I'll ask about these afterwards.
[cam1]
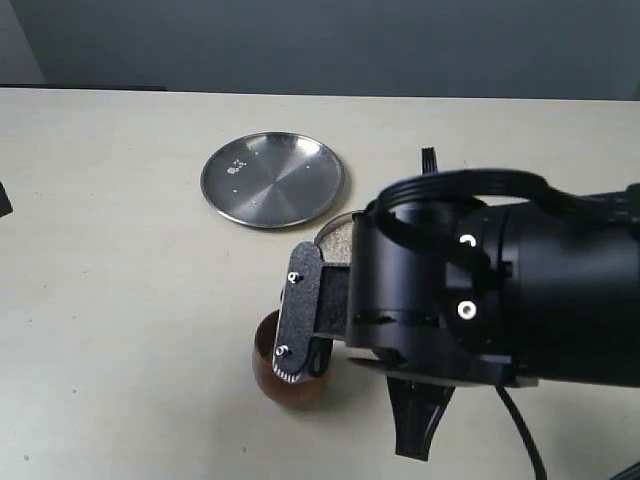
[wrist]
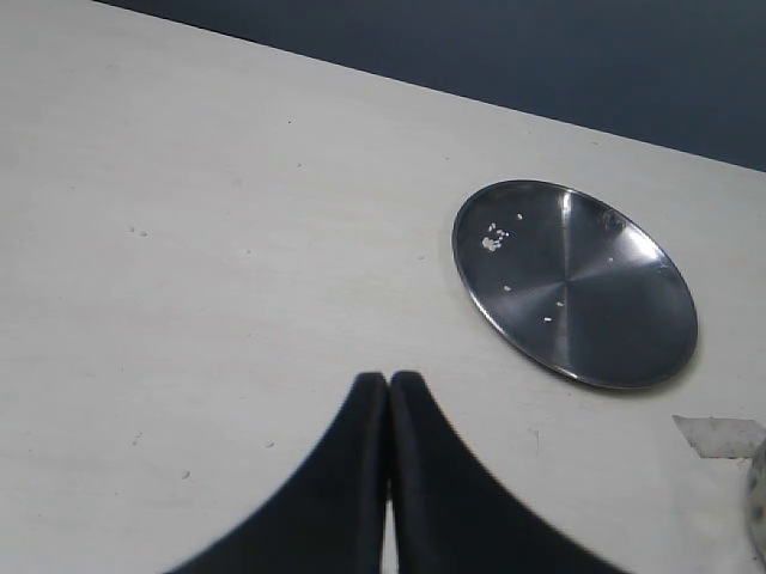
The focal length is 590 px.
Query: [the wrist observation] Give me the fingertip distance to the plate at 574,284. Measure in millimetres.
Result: 368
